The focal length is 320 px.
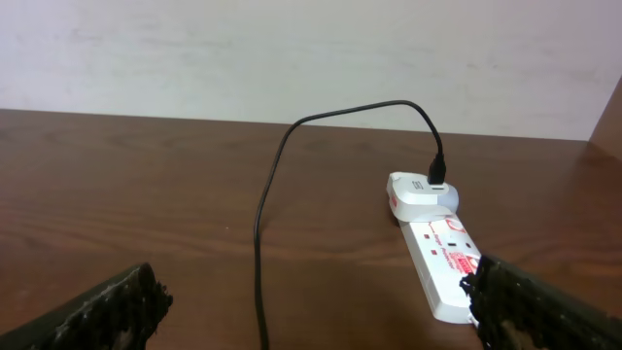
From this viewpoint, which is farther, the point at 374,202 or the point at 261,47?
the point at 261,47

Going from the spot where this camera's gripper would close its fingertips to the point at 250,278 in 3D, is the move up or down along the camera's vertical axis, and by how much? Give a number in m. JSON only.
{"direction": "down", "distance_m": 0.065}

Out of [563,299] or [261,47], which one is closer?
[563,299]

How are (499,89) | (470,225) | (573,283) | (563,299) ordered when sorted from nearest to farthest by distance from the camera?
(563,299)
(573,283)
(470,225)
(499,89)

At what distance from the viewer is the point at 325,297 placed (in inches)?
11.21

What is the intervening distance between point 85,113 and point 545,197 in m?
0.81

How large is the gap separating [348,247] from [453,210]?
122mm

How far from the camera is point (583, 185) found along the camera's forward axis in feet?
1.54

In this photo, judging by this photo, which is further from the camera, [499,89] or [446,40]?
[499,89]

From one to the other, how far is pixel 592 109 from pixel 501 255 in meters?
0.48

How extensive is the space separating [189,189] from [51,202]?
0.533 ft

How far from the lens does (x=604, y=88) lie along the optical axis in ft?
1.91

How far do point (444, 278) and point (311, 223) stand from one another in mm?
154

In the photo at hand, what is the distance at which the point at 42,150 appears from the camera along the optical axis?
495 millimetres

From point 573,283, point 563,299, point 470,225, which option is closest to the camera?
point 563,299

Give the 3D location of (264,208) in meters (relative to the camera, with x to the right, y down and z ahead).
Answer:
(-0.054, 0.043, 0.392)

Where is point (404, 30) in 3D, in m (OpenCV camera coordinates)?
(0.165, -0.244, 0.536)

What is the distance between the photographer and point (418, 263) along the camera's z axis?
12.27 inches

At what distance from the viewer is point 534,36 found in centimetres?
53.6

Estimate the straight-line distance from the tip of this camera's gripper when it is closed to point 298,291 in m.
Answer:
0.21

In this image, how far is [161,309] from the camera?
0.10m

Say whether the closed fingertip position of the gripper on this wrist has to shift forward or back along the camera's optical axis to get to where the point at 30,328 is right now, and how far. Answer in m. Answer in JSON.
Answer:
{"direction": "back", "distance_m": 0.032}

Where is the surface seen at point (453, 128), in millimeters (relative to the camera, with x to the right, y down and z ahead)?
(290, -89, 627)

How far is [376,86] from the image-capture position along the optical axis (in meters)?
0.59

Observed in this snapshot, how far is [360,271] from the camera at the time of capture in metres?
0.31

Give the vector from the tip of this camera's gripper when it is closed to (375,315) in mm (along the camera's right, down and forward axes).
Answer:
(59, 88, 177)

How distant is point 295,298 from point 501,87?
0.55 metres
